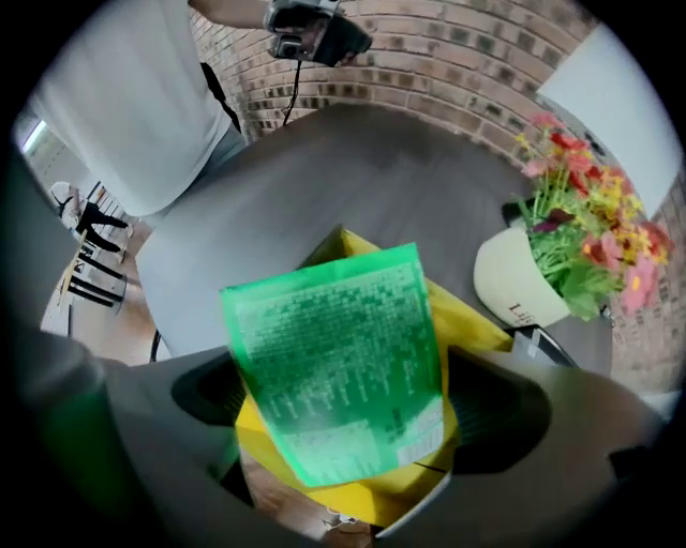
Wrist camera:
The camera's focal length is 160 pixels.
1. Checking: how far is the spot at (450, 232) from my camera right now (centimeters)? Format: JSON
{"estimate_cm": 21.9}
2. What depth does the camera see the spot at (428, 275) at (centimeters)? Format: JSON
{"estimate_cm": 19.4}
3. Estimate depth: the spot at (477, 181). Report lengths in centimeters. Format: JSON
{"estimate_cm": 26.8}
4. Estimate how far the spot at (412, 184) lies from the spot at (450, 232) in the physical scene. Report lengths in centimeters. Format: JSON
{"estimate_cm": 11.3}
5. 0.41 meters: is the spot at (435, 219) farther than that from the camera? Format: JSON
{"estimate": false}
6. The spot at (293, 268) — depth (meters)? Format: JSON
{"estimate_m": 0.204}
